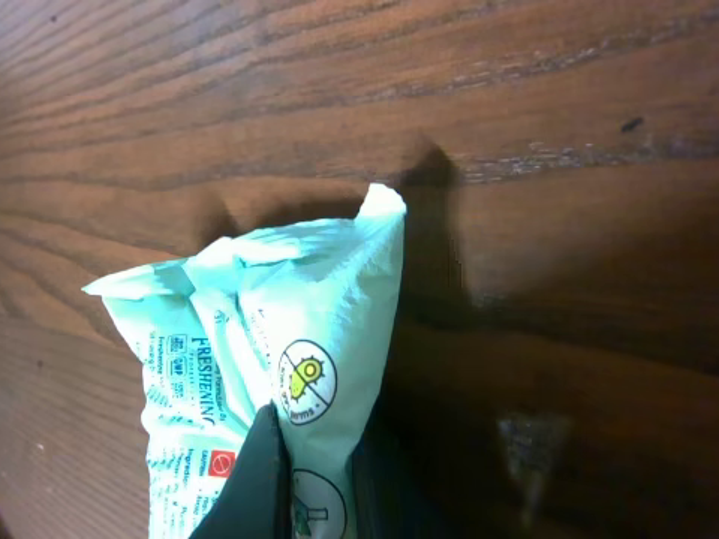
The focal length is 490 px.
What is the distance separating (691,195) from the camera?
0.068 metres

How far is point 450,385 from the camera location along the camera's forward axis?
88mm

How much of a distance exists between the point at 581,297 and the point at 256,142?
0.251 ft

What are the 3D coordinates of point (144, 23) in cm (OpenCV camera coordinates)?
(-6.3, -7.3, 13.7)

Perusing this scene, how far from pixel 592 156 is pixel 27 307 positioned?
0.215 metres

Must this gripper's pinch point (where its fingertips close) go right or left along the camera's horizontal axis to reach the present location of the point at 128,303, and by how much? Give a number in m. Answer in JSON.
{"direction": "left", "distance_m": 0.047}

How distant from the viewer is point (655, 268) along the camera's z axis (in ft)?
0.233

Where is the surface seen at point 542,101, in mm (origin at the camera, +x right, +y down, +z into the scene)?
(28, -26, 78)

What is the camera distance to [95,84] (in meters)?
0.154

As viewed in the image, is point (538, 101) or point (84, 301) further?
point (84, 301)

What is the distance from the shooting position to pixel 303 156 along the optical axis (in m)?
0.105

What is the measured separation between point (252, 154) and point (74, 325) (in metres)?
0.109

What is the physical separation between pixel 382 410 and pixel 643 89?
68mm

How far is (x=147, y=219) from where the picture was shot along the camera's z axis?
0.140 meters

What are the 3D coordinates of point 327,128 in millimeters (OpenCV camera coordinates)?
(-7, -30, 101)

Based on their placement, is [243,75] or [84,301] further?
[84,301]

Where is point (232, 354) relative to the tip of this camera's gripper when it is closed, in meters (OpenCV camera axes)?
(-0.018, -0.016, 0.009)

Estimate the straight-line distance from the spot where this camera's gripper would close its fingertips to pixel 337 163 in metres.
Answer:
0.057

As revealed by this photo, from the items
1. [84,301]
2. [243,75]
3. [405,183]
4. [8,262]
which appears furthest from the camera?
[8,262]

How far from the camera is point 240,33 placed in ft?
0.377

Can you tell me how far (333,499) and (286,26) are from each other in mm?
95

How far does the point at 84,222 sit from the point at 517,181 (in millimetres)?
146

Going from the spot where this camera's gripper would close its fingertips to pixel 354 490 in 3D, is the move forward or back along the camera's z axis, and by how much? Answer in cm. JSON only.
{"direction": "back", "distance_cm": 3.2}

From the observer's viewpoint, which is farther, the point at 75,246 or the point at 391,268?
the point at 75,246

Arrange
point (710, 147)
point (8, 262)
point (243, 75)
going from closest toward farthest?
point (710, 147)
point (243, 75)
point (8, 262)

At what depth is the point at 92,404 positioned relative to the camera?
0.164 m

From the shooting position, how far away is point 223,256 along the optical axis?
101mm
